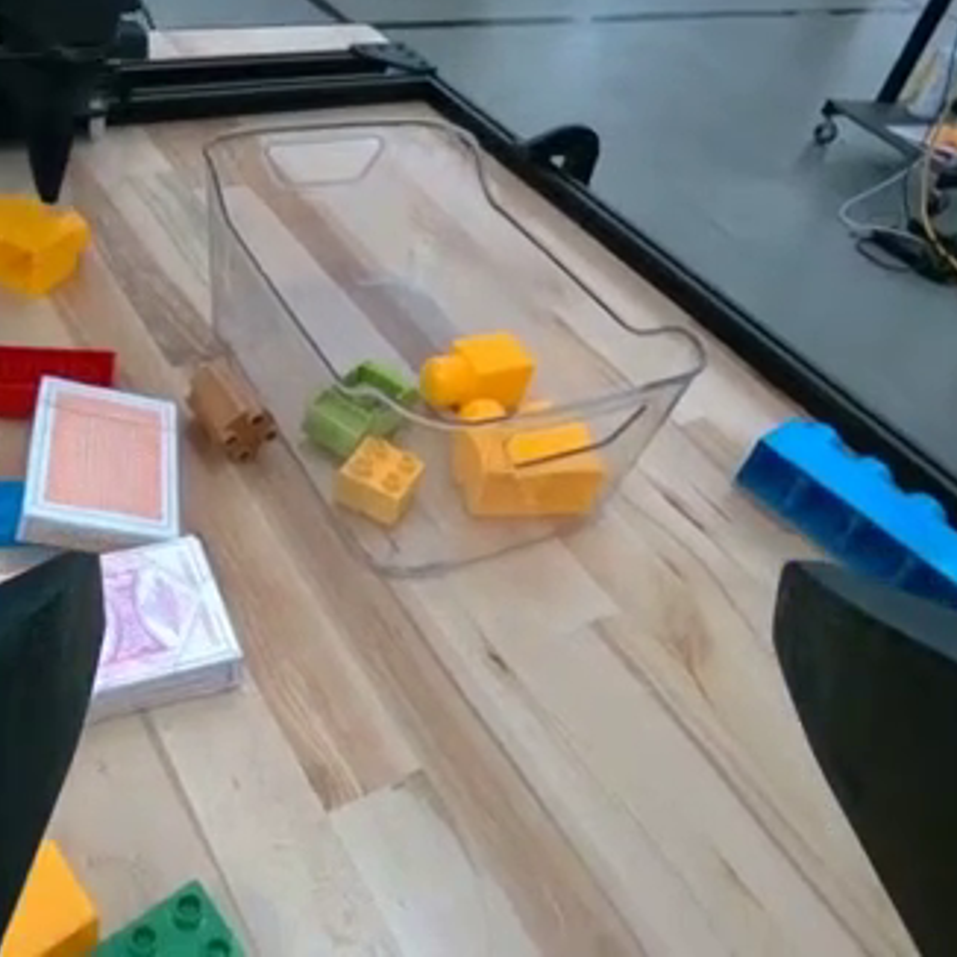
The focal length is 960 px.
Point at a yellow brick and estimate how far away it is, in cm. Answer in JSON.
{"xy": [377, 477], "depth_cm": 42.4}
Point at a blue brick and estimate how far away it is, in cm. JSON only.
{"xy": [879, 526], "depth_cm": 48.6}
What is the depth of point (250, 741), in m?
0.371
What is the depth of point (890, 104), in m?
3.420
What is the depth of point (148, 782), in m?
0.352
